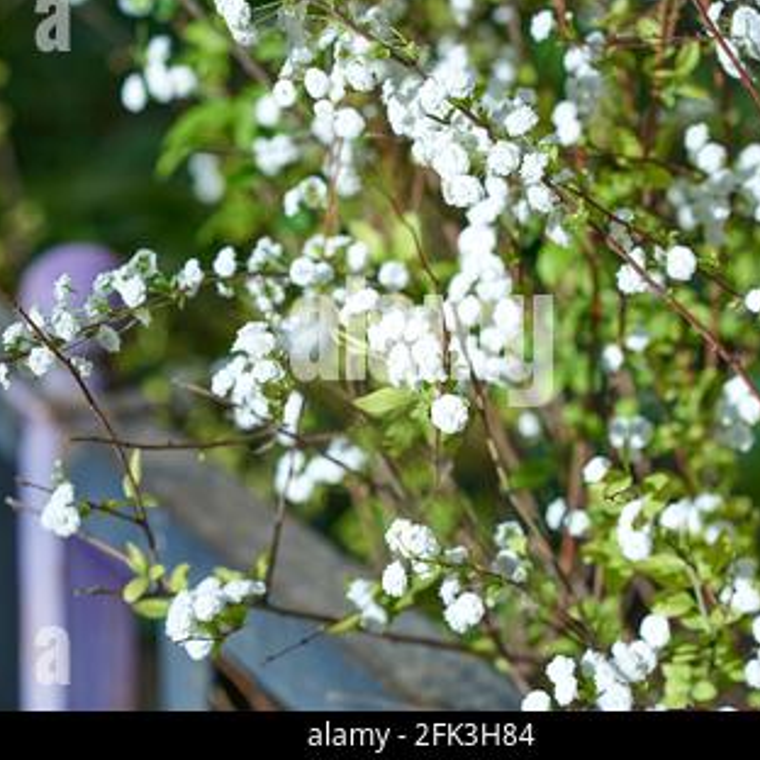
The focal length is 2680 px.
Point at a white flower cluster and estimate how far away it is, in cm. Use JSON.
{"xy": [605, 673], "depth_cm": 86.6}
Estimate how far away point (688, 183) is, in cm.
98.4
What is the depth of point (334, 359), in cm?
99.2
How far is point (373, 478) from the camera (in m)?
1.013
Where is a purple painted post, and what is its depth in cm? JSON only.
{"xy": [71, 556], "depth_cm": 128.1}
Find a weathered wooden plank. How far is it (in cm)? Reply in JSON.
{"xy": [300, 583], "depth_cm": 107.5}
